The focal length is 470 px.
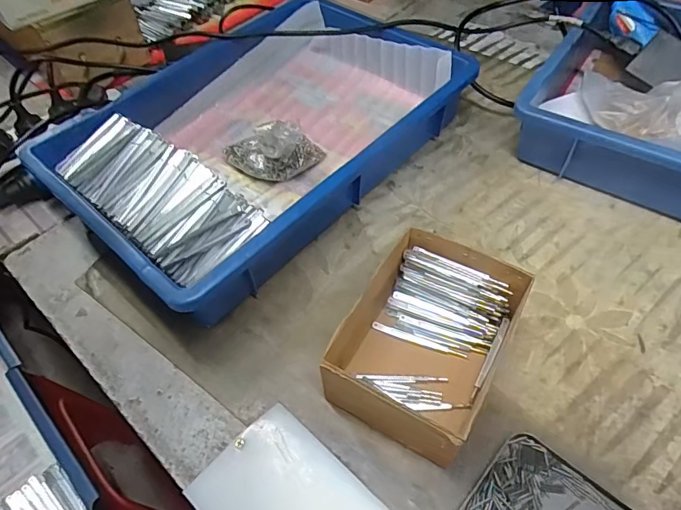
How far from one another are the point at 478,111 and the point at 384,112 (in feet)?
0.39

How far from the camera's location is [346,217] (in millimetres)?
498

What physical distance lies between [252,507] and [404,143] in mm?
367

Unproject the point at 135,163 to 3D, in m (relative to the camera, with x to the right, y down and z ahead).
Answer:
(-0.191, -0.085, 0.435)

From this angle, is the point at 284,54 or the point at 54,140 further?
the point at 284,54

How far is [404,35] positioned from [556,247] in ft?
0.99

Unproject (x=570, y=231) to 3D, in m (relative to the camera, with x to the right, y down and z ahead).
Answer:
(0.233, -0.024, 0.478)

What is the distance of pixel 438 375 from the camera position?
39.1 centimetres

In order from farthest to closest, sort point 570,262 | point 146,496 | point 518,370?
point 146,496, point 570,262, point 518,370

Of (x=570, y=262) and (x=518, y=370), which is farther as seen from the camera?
(x=570, y=262)

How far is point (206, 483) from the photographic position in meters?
0.34

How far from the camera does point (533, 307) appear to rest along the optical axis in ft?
1.40

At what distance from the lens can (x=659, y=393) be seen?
0.38 metres

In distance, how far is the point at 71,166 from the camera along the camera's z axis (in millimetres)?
466

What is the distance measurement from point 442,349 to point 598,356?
0.429 feet

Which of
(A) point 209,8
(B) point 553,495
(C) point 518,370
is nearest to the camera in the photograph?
(B) point 553,495

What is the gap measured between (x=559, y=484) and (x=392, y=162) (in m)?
0.33

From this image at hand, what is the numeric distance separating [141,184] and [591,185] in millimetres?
455

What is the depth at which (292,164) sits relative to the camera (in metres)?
0.51

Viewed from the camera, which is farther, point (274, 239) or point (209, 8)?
point (209, 8)

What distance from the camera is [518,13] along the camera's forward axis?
708mm

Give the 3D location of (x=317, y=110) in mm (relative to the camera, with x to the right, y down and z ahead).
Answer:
(-29, -181, 586)

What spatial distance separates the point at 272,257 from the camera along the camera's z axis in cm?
41.8
